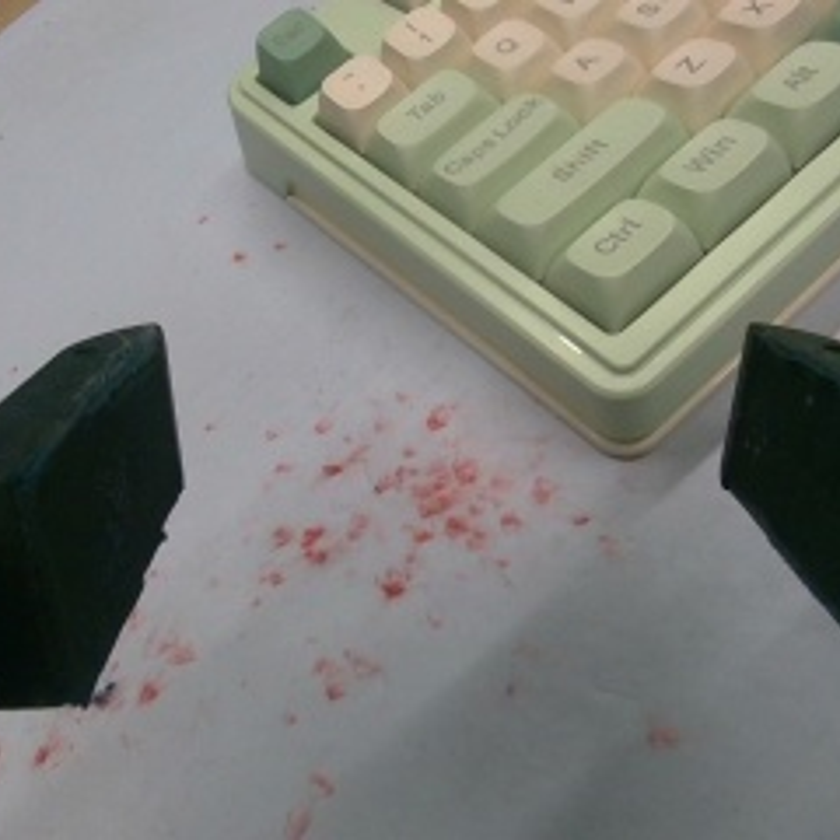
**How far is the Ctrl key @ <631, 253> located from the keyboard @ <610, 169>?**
~0.021 m

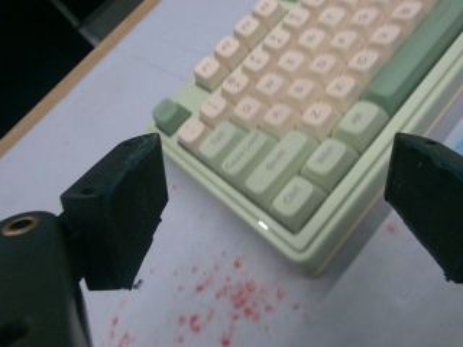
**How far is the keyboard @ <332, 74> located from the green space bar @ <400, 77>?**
~0.034 m

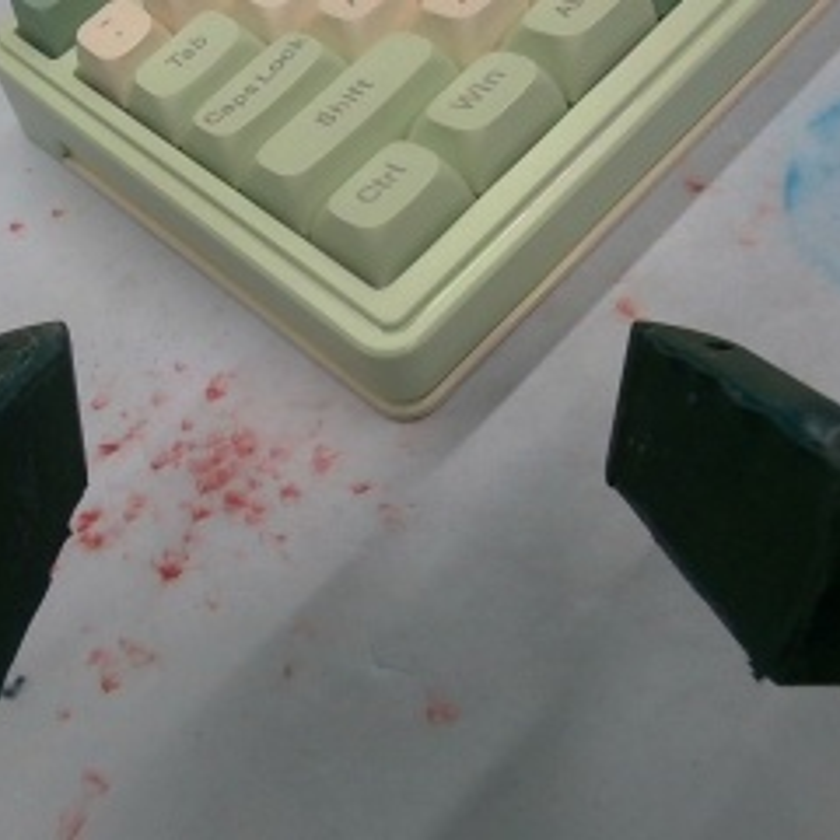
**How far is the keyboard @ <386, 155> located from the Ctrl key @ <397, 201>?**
~0.011 m

